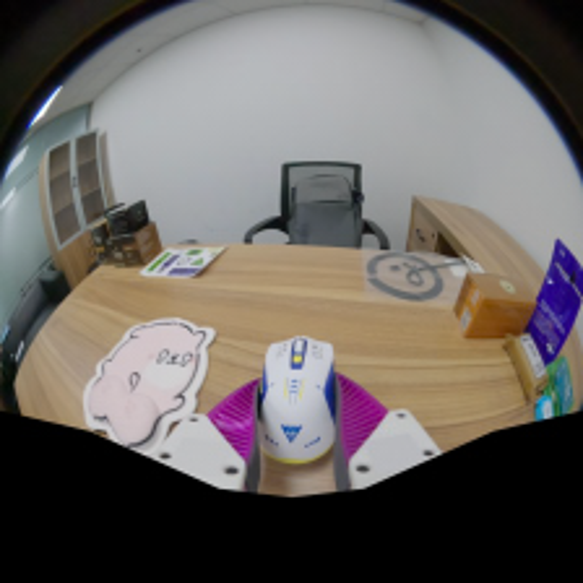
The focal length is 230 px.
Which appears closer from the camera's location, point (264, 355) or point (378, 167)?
point (264, 355)

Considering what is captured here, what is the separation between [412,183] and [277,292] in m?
1.40

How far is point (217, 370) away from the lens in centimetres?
25.7

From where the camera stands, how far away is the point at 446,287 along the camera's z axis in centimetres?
35.8

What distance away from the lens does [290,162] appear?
109.7 cm

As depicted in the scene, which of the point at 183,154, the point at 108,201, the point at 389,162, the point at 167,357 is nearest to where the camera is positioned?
the point at 167,357

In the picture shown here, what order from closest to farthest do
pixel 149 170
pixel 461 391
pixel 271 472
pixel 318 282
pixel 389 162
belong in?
pixel 271 472 → pixel 461 391 → pixel 318 282 → pixel 389 162 → pixel 149 170

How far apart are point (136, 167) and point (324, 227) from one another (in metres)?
2.01

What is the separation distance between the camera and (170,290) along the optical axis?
1.354 ft

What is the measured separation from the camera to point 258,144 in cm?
134.2

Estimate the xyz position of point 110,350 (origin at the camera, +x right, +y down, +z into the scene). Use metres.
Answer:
(-0.305, 0.099, 0.279)

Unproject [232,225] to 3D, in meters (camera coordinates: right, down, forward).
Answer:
(-0.477, -0.533, 1.751)

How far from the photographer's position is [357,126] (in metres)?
1.12

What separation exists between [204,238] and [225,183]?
0.54 metres

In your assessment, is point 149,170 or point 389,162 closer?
point 389,162

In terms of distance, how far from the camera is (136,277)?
0.48 meters

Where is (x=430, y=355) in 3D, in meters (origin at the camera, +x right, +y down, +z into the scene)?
(0.179, 0.083, 0.246)

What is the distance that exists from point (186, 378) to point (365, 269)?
1.182ft

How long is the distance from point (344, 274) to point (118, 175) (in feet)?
8.69

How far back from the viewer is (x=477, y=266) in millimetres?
397

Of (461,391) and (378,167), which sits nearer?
(461,391)

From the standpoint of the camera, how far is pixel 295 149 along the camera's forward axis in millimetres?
1320

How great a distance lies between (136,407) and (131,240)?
466 mm
